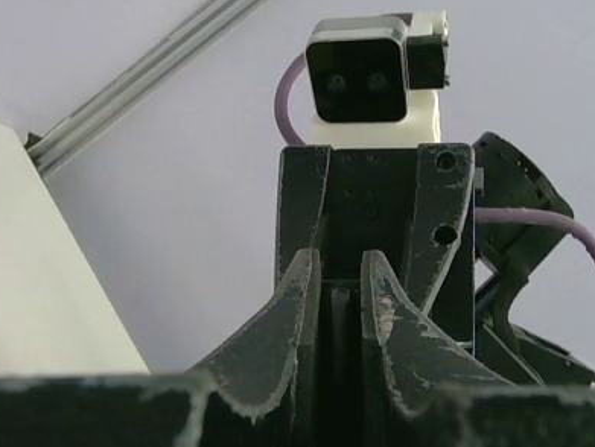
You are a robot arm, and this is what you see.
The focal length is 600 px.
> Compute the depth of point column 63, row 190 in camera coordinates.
85.6 cm
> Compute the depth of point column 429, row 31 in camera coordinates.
23.9 cm
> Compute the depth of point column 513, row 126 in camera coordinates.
69.2 cm
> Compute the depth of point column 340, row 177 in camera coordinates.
23.2 cm
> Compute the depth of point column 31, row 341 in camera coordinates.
52.4 cm
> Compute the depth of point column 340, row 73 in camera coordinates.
24.7 cm
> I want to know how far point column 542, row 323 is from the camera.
64.2 cm
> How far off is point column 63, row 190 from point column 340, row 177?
71.2 cm
